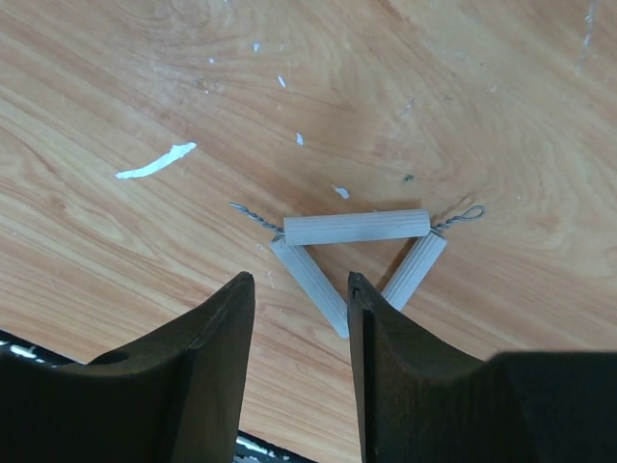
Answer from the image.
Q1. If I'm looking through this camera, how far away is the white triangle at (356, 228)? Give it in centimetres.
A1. 16

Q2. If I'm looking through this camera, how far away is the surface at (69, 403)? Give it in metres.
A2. 0.05

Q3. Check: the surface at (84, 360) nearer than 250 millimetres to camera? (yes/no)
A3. yes

